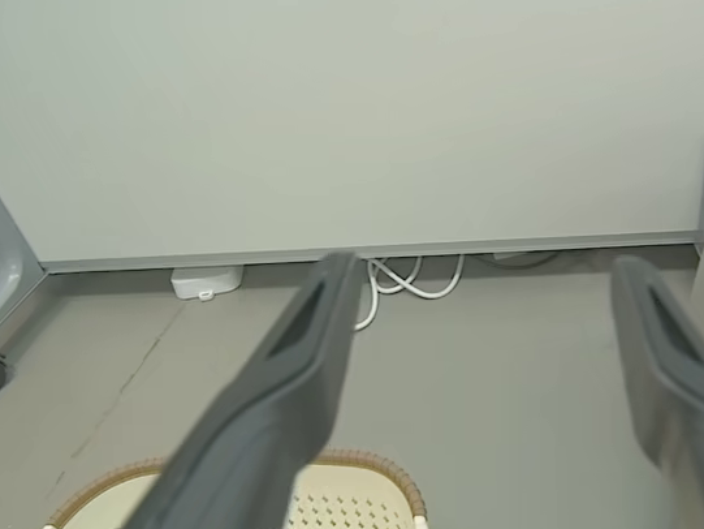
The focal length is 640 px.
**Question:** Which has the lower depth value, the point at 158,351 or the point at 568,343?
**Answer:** point at 568,343

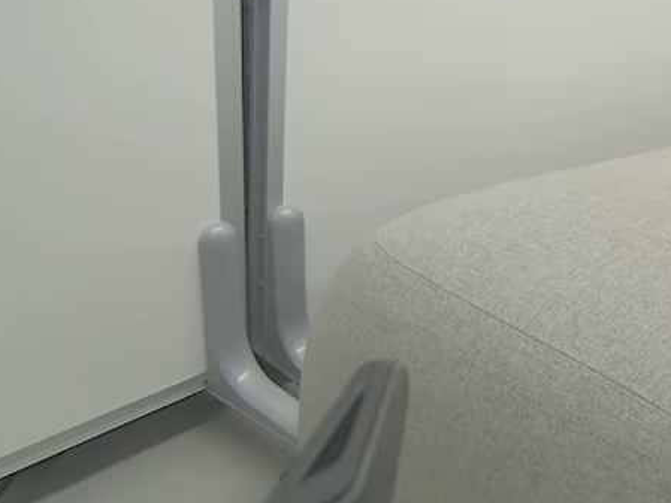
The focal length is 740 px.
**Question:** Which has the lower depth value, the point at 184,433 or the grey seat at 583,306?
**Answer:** grey seat at 583,306

